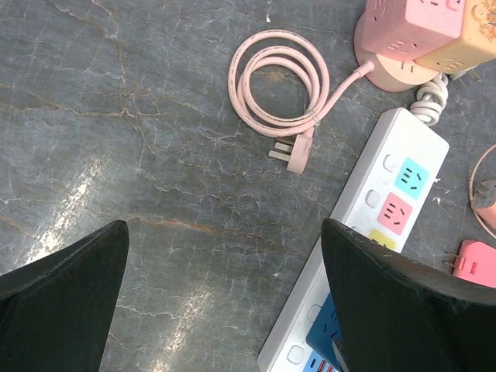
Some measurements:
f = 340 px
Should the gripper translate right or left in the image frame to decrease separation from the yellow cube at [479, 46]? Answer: Right
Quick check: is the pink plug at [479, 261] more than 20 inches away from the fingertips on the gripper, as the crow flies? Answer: Nope
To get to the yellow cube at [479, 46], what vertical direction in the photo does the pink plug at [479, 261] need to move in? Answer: Up
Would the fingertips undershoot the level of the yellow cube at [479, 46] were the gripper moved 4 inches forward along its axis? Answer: Yep
